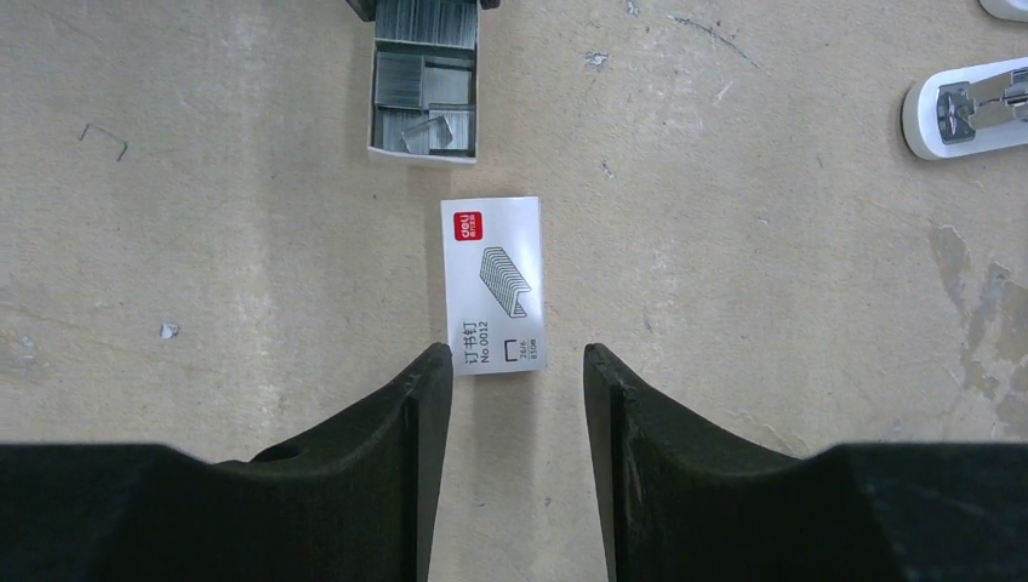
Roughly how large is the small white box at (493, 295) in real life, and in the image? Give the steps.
Actual size ≈ 5.3 cm
Edges: (490, 199), (497, 372)
Size in pixels = √((497 - 490)² + (372 - 199)²) = 173 px
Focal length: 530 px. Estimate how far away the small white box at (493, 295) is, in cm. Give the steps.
Distance = focal length · actual size / size in pixels = 530 · 5.3 / 173 = 16.2 cm
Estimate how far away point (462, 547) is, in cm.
18.5
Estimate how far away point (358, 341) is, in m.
0.175
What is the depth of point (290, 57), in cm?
16.4
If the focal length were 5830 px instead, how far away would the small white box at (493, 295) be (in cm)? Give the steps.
Distance = focal length · actual size / size in pixels = 5830 · 5.3 / 173 = 178.6 cm
